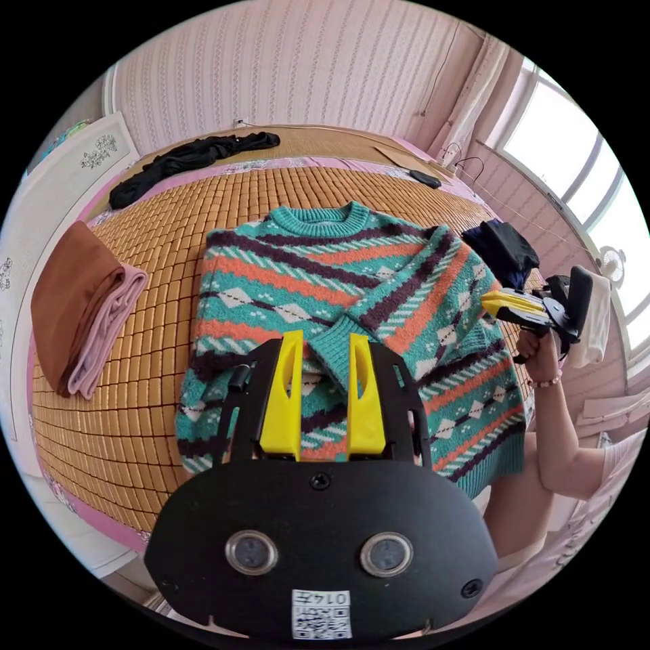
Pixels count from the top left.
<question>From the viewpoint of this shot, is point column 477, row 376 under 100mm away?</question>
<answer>no</answer>
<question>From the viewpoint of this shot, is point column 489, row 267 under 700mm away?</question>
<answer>yes</answer>
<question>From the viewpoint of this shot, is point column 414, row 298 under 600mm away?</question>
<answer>yes</answer>
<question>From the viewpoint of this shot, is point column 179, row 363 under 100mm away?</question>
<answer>no</answer>
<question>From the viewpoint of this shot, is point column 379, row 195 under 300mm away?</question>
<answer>no</answer>
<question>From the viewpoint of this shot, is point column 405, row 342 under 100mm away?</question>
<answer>no</answer>
